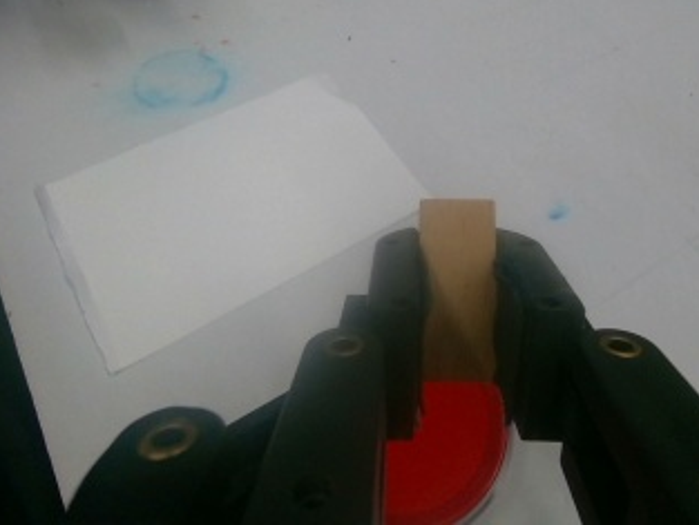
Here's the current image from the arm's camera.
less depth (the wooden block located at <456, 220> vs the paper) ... wooden block
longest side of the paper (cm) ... 15
